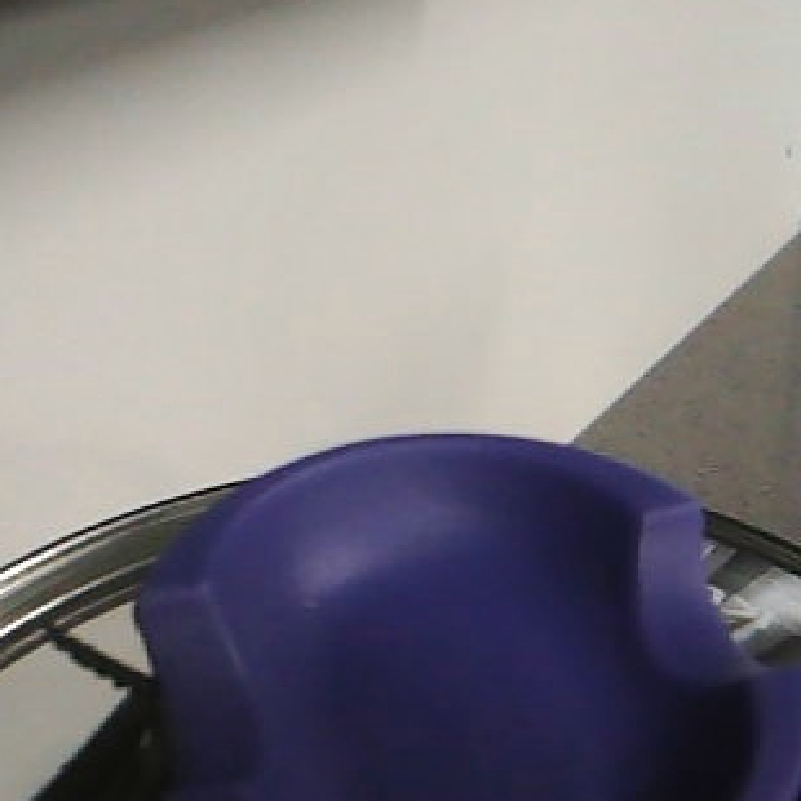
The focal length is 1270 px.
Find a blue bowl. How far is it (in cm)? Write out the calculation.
Location: (474, 719)
Opposite edges: (169, 728), (761, 669)
Apparent size = sqrt((761 - 169)**2 + (728 - 669)**2) = 595 px
True size ~ 4.7 cm
Distance from the camera = focal length * true size / apparent size = 1270 * 4.7 / 595 = 10.0 cm
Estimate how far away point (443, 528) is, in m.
0.123
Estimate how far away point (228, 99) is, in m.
0.387
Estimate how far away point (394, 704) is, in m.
0.109
